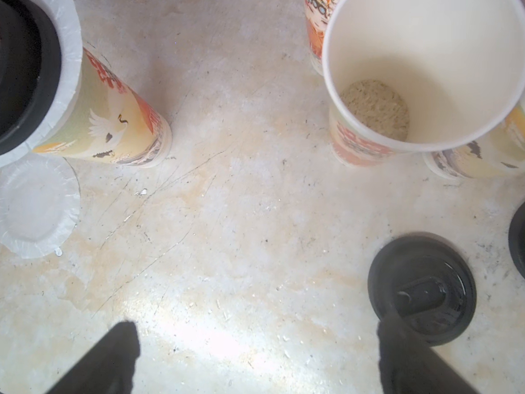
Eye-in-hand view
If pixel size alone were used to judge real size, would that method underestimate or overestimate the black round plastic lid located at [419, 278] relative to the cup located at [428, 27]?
underestimate
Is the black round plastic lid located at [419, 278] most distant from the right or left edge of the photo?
left
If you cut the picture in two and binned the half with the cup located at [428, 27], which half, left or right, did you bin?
right
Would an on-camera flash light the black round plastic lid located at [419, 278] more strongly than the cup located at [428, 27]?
no
